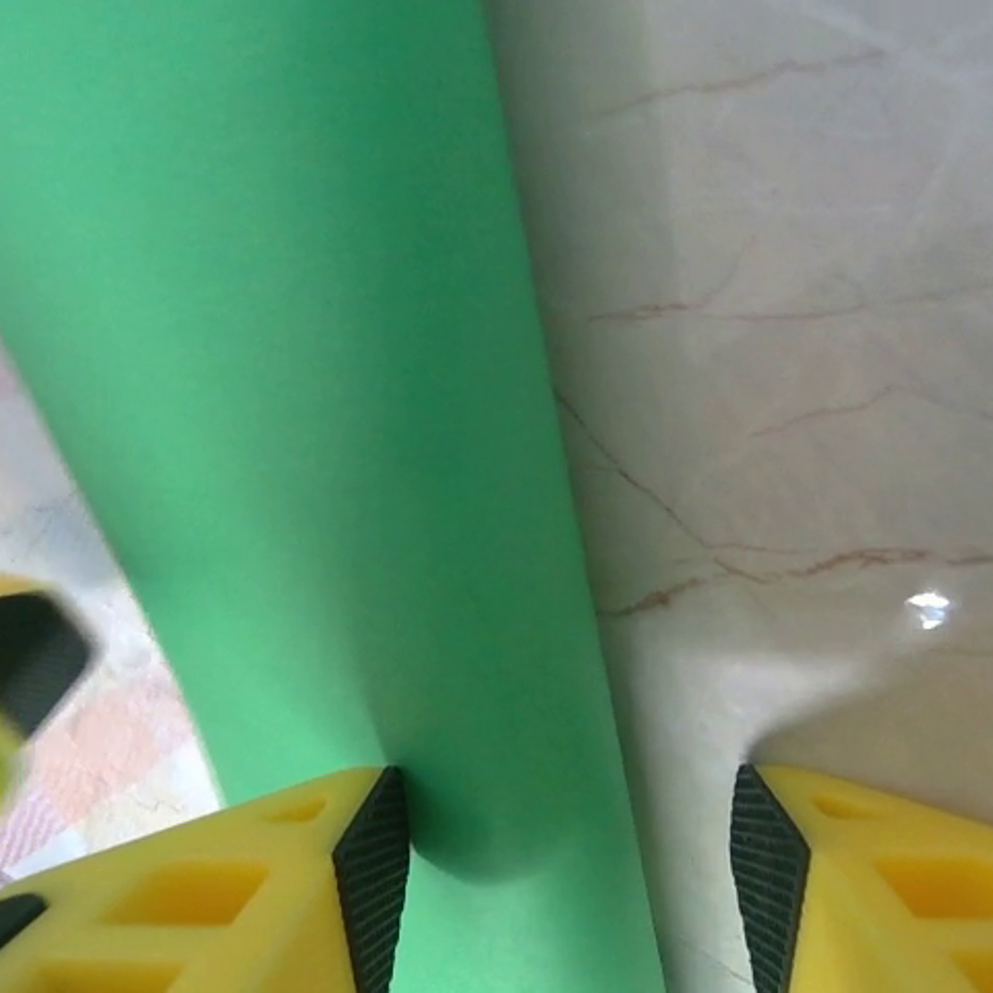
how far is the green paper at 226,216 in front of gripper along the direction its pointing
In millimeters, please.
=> 6 millimetres
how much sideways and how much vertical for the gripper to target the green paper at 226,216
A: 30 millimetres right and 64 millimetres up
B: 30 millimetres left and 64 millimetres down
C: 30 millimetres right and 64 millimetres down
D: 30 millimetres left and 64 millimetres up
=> D
